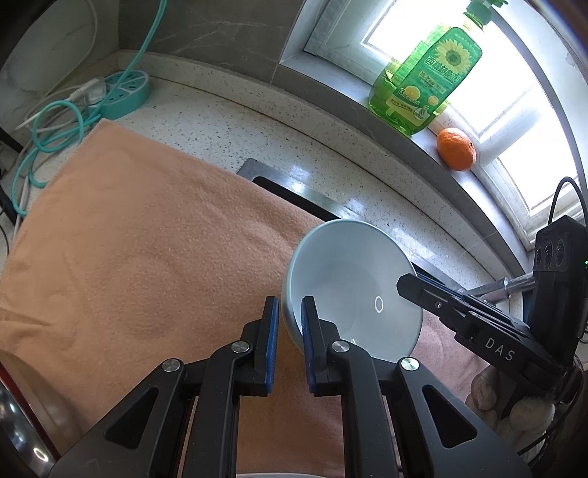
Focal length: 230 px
distance between the pale blue bowl seen at (353,291) and the green detergent bottle seen at (426,81): 0.257 m
distance between the orange towel seen at (147,257) and the spot at pixel (196,318): 0.061 m
distance between the spot at pixel (231,249) and the spot at pixel (412,111): 0.276 m
distance between the spot at pixel (278,227) and the spot at pixel (254,66): 0.245 m
distance between the spot at pixel (477,251) and the spot at pixel (222,197): 0.483 m
closer one (the orange towel seen at (147,257), the green detergent bottle seen at (426,81)): the orange towel
depth reading for the spot at pixel (477,251): 0.353 m
